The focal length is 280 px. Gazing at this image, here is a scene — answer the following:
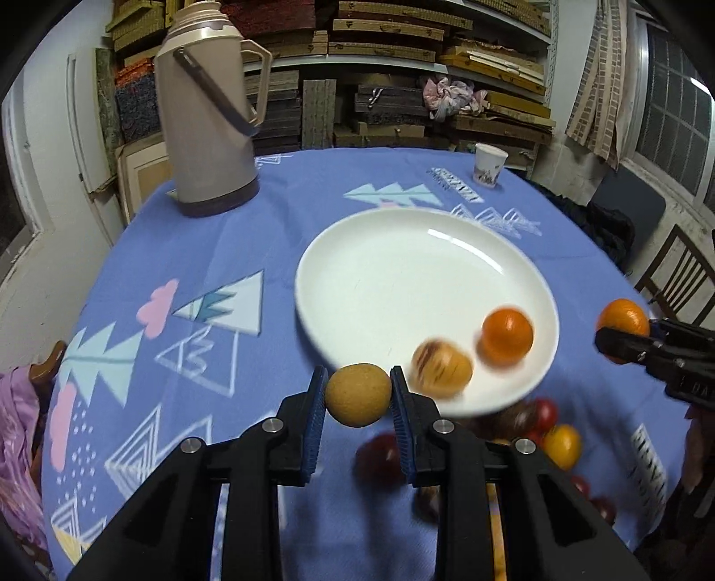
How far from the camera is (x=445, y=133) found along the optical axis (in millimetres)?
1246

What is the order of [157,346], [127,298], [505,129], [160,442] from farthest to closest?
[505,129]
[127,298]
[157,346]
[160,442]

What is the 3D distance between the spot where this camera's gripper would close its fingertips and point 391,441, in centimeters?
5.5

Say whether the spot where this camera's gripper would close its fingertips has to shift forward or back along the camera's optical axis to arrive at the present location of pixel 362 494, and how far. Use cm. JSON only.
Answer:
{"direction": "forward", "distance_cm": 2.1}

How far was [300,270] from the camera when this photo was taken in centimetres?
24.1

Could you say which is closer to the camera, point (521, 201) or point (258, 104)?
point (258, 104)

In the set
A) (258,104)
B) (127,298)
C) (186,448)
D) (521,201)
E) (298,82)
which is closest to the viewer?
(186,448)

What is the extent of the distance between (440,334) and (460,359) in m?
0.066

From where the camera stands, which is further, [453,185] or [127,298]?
[453,185]

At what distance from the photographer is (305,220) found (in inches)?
14.70

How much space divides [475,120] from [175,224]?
4.658 ft

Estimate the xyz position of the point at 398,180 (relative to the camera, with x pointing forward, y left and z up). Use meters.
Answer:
(0.487, -0.075, 0.237)

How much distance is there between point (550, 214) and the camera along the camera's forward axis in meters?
0.449

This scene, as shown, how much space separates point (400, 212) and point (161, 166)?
1.345 metres

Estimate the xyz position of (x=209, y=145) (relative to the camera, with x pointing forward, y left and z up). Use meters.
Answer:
(0.318, 0.225, 0.238)

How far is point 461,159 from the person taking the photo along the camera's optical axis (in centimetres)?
62.4

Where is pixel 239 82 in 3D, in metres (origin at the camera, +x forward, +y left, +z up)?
(0.291, 0.185, 0.343)

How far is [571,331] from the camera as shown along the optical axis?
24.8cm

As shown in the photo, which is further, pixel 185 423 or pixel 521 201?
pixel 521 201

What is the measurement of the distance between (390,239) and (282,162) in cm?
38.1

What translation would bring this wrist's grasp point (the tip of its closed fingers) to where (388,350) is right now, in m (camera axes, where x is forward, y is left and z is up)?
(0.095, -0.024, -0.003)

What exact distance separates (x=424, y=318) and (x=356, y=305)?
64 mm

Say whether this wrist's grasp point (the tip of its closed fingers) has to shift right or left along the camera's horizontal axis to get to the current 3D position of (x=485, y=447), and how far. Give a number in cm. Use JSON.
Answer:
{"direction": "right", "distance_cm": 3.9}

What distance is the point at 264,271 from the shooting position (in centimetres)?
29.6

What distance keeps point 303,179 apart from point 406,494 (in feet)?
1.660

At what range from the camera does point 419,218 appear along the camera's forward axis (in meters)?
0.328

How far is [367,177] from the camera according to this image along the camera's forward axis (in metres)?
0.488
